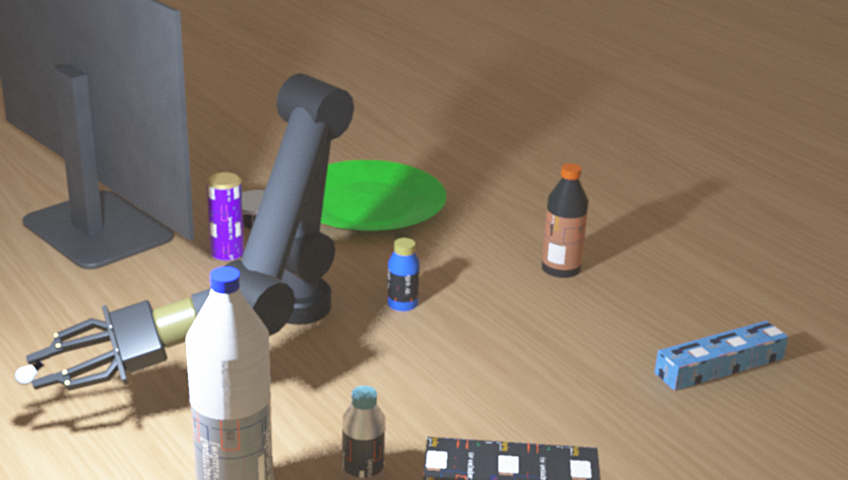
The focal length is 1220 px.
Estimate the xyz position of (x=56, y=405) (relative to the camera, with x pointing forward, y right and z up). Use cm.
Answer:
(158.1, -47.5, -21.4)

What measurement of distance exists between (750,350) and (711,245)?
0.36m

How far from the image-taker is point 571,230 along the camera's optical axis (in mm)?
1872

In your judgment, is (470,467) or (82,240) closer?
(470,467)

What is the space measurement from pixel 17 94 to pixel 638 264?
1066 millimetres

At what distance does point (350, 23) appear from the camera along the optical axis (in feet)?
9.62

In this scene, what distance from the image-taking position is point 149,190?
181.0cm

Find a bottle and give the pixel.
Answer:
(363,437)

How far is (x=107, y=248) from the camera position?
6.305 feet

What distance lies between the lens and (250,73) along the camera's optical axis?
262.3cm

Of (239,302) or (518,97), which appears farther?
(518,97)

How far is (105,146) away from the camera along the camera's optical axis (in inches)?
73.61

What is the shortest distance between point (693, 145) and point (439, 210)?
0.61 meters

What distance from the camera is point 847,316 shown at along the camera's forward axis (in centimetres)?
184.3

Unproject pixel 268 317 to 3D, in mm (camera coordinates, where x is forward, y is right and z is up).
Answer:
(1499, -191, -95)

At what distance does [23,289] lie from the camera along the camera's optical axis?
1.82m

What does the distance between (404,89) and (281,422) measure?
1158 millimetres

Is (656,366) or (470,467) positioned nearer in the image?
(470,467)

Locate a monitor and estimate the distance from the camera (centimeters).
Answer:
[102,120], 185.0 centimeters
